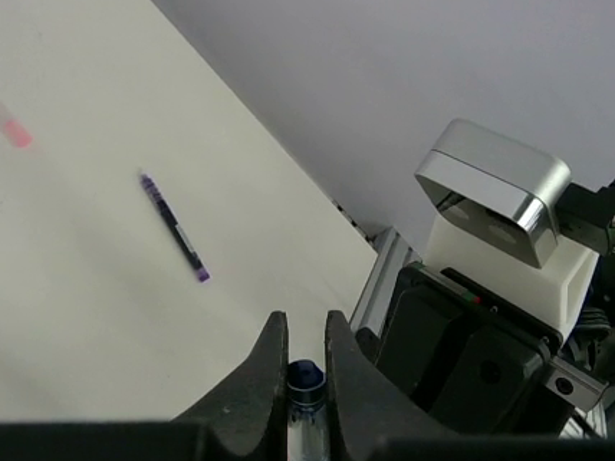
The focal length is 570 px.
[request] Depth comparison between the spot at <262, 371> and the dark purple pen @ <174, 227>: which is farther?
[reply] dark purple pen @ <174, 227>
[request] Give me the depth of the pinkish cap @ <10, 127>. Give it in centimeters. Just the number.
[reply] 46.4
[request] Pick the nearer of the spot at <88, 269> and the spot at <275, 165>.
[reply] spot at <88, 269>
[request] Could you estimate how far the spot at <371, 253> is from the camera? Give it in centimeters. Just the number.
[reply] 75.5
